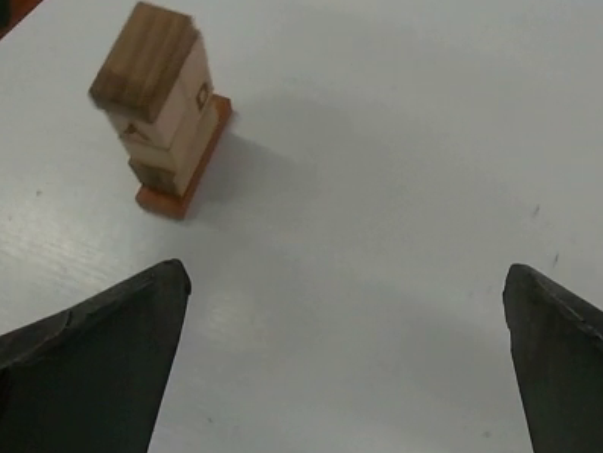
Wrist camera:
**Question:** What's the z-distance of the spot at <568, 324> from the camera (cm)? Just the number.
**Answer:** 10

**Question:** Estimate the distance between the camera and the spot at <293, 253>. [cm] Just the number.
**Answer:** 39

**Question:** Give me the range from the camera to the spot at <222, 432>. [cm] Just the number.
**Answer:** 36

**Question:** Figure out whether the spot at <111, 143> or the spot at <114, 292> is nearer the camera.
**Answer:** spot at <114, 292>

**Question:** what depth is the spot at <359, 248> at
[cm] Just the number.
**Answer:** 39

